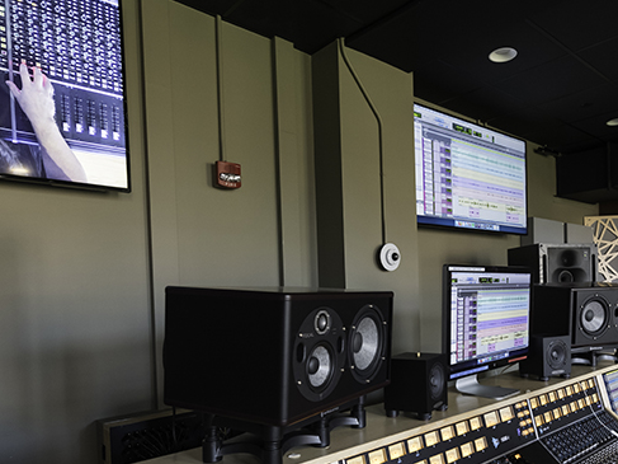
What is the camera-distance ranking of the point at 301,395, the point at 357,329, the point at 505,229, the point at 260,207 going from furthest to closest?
the point at 505,229, the point at 260,207, the point at 357,329, the point at 301,395

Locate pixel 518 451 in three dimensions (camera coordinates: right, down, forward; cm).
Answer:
(66, 69, 136)

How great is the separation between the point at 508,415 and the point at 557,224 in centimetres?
267

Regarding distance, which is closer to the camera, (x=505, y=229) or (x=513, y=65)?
(x=513, y=65)

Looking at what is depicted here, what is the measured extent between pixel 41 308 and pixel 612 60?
3.09 m

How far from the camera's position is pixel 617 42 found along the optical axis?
2.55 m

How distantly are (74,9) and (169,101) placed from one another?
414 millimetres

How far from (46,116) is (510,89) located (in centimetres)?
257

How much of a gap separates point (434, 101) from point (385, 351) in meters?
2.52

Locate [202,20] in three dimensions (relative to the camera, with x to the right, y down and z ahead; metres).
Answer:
(-0.43, -0.90, 2.46)

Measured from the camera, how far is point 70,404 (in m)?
1.93

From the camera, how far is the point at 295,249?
2.56m

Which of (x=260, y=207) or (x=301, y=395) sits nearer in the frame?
(x=301, y=395)

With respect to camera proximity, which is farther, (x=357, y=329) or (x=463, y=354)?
(x=463, y=354)

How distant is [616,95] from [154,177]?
9.82ft

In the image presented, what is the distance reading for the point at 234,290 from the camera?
1044mm

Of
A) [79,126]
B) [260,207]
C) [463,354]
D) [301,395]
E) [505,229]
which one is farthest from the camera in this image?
[505,229]

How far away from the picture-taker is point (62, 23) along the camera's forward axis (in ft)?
6.86

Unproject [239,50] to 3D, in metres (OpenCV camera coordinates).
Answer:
(-0.28, -0.82, 2.54)

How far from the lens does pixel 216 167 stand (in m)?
2.36

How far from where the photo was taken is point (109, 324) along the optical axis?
2047mm

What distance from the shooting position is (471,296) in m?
1.65

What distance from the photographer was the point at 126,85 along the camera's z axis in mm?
2182
